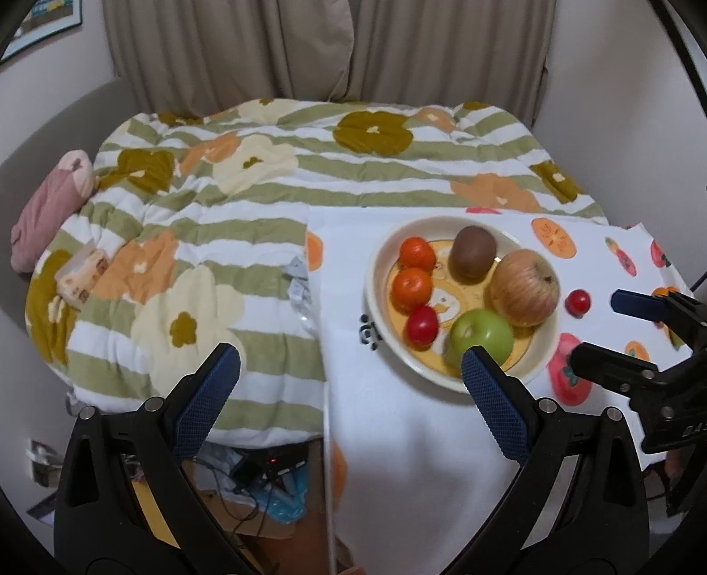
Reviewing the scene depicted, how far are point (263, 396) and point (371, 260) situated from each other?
1.171 feet

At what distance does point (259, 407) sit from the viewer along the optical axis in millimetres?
462

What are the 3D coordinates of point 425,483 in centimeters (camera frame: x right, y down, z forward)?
(5.5, 15.0, 16.6)

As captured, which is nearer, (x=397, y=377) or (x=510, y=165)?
(x=397, y=377)

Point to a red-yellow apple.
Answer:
[524, 286]

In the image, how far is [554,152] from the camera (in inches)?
38.93

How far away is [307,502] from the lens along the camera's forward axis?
0.516 metres

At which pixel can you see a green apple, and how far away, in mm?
(481,337), 183 mm

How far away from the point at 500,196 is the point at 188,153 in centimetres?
99.9

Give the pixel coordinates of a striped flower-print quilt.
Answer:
(264, 183)

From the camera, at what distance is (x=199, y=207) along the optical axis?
0.622 meters

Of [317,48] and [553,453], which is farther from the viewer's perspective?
[317,48]

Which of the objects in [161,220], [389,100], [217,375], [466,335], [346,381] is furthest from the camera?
[389,100]

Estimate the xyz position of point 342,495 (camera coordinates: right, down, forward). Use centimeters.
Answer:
(-0.7, 15.2, 15.9)

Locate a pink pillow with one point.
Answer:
(49, 210)

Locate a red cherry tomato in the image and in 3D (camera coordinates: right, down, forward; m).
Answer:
[423,324], at (0.055, 0.030, 0.213)

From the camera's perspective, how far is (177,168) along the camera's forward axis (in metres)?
0.699

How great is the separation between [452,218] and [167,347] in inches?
19.82

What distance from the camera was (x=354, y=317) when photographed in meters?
0.248

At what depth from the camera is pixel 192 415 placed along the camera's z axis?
68 mm

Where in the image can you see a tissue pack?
[81,275]

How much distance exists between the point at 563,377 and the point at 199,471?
0.721m

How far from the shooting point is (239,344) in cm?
44.9
